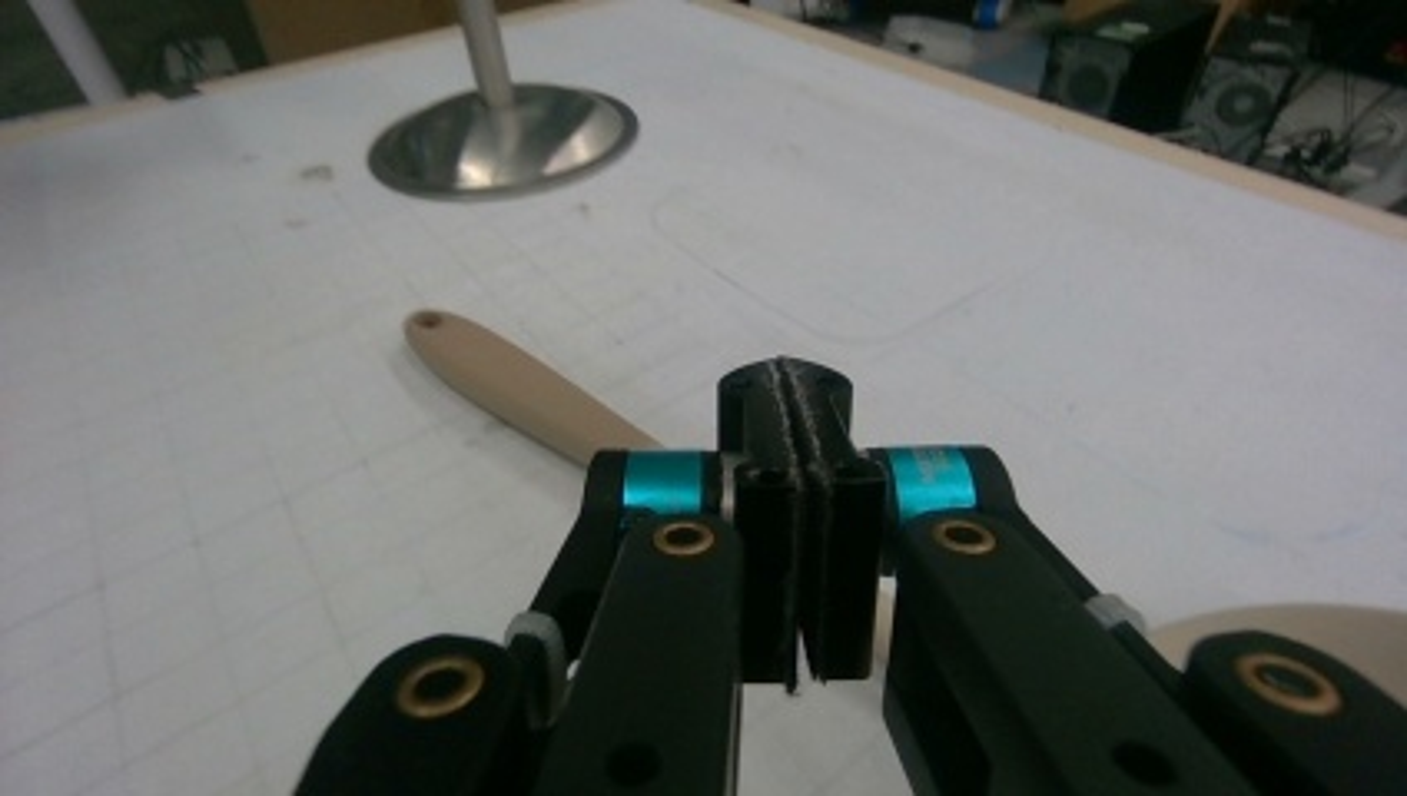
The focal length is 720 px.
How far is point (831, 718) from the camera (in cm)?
16.2
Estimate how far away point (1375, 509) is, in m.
0.198
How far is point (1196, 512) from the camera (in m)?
0.199
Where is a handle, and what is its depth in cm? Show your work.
Pixel: (516, 389)
Endpoints: (509, 422), (543, 365)
Size in pixels = sqrt((543 - 509)^2 + (422 - 365)^2) = 66 px
Actual size: about 2.1 cm
Distance from the camera = focal length * actual size / size in pixels = 720 * 2.1 / 66 = 22.9 cm
